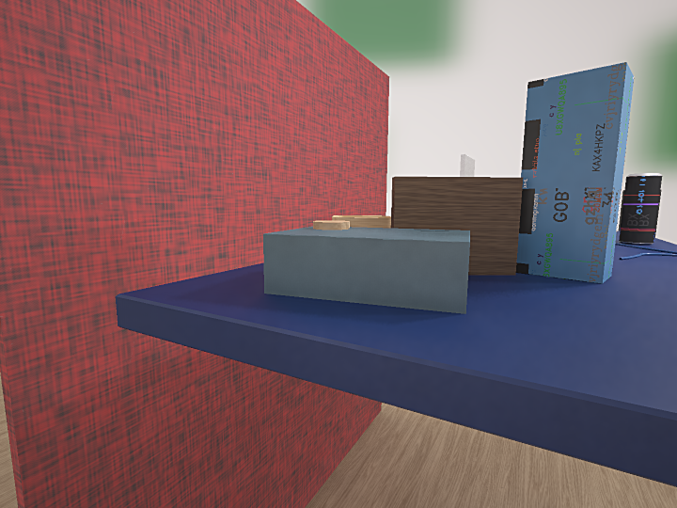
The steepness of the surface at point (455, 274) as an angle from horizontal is 90 degrees.
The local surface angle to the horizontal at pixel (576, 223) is 90 degrees.
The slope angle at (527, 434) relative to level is 90 degrees.
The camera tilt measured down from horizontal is 8 degrees.
